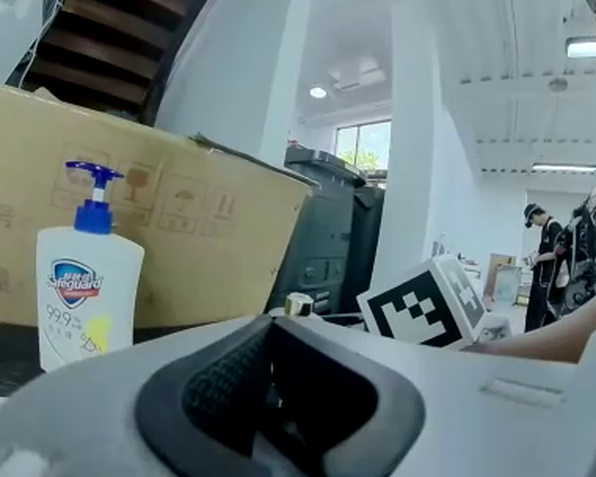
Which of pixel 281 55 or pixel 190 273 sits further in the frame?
pixel 281 55

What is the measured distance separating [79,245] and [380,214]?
4.862 ft

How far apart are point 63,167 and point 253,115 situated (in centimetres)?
58.2

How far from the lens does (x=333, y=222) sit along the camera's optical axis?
107.7 centimetres

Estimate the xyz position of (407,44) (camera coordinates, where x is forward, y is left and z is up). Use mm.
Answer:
(1120, -713, 1149)

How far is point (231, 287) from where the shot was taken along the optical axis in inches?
14.71

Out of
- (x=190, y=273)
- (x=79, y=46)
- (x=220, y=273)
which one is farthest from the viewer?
(x=79, y=46)

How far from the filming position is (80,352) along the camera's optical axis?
137 millimetres

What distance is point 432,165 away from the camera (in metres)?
1.081

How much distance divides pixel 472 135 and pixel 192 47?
4075 millimetres

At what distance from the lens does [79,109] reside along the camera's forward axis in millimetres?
154

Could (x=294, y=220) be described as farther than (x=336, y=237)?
No

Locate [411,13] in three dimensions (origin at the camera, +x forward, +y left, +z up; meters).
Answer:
(1.067, -0.795, 1.400)

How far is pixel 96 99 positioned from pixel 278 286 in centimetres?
210.7

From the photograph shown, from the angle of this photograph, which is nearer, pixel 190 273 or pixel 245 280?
pixel 190 273

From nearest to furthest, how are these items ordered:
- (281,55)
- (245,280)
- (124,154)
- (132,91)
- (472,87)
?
(124,154), (245,280), (281,55), (132,91), (472,87)

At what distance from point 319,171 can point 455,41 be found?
2181 mm

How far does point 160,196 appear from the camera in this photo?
0.243m

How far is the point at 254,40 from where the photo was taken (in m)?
0.697

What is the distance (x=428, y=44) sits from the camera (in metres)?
1.034

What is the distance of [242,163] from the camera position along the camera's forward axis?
0.303 m

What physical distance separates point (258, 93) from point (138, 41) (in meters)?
1.372

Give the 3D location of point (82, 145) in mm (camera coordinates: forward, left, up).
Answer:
(167, 215, 88)
